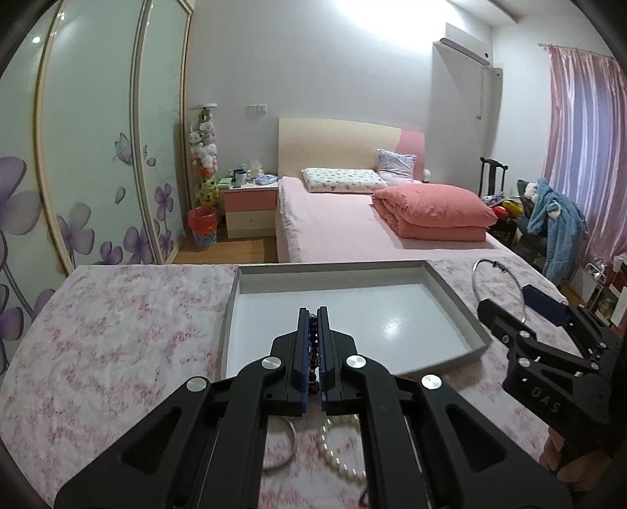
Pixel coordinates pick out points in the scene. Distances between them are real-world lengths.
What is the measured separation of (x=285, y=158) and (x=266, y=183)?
317mm

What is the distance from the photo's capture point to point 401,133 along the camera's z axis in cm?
204.7

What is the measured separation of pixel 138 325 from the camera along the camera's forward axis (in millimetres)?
265

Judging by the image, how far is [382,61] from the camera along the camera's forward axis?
1.702 metres

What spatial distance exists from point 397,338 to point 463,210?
1.207 metres

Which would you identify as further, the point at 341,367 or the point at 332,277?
the point at 332,277

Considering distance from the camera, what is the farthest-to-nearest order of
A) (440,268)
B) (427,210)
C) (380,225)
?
(380,225) → (427,210) → (440,268)

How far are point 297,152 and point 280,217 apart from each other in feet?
2.451

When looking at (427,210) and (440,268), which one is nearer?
(440,268)

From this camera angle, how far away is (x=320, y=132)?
6.386 feet

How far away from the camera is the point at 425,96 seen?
1923 millimetres

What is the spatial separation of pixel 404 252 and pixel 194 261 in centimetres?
147.1

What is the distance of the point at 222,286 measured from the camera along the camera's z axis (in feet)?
1.193

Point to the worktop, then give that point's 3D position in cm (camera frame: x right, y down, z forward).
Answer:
[117,333], at (-27.5, 11.1, 24.5)

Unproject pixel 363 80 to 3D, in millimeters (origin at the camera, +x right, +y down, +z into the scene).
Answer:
(468, -1621, 1792)

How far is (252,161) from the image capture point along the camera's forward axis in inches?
79.04

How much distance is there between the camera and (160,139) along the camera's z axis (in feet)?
4.377

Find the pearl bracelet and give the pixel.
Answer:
(341, 454)

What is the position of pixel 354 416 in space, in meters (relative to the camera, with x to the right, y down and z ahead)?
(0.040, 0.159, 0.196)
